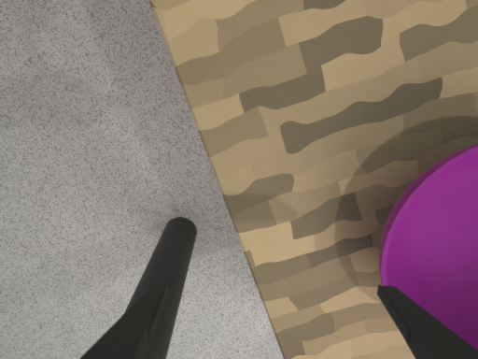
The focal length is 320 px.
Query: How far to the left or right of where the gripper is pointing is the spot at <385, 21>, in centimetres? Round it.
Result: About 7 centimetres to the right.
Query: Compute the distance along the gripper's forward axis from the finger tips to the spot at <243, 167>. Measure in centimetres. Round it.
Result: Roughly 8 centimetres.
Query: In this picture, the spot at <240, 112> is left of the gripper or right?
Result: I'd say left.
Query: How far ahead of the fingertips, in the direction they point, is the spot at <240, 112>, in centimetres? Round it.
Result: Roughly 8 centimetres.
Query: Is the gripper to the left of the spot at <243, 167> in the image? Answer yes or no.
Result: no
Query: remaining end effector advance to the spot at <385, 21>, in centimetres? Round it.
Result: 8 centimetres ahead.
